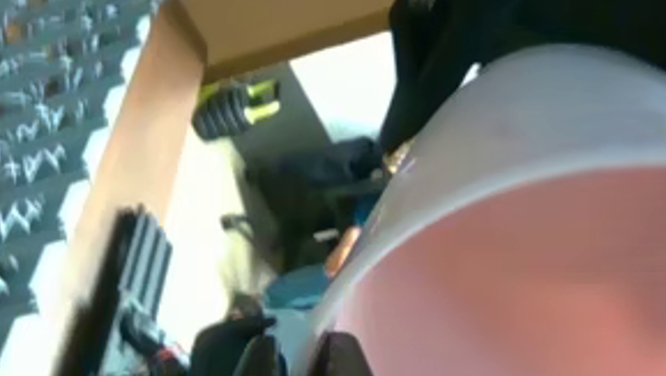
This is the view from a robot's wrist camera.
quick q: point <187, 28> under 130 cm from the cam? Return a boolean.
True
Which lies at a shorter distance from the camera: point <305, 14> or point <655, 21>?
Point <655, 21>.
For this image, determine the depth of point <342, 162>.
276.9 cm.
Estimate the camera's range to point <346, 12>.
89.2 cm.
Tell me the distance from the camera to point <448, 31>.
14.7 cm.
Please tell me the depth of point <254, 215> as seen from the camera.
307.7 cm.
